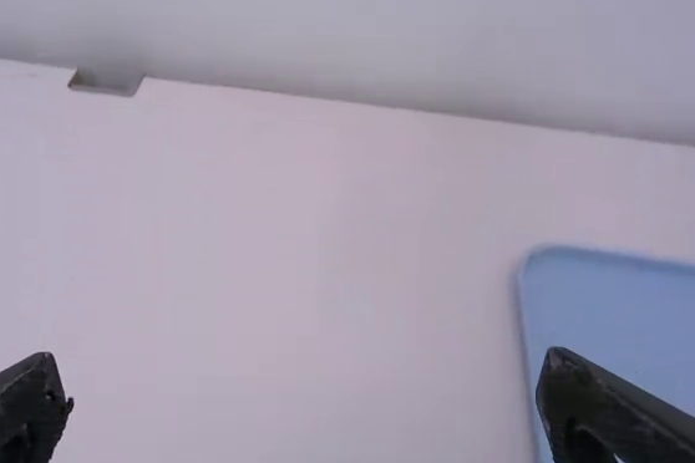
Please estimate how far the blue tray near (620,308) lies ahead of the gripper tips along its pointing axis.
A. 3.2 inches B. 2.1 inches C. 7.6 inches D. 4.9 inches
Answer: C. 7.6 inches
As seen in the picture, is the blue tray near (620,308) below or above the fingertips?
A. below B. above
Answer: B. above
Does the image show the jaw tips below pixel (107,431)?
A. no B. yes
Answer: A. no
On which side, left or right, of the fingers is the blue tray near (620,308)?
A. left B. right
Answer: B. right
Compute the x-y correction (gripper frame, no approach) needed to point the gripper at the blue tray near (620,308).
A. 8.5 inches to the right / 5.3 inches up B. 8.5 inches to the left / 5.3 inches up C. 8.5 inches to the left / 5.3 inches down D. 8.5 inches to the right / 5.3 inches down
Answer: D. 8.5 inches to the right / 5.3 inches down
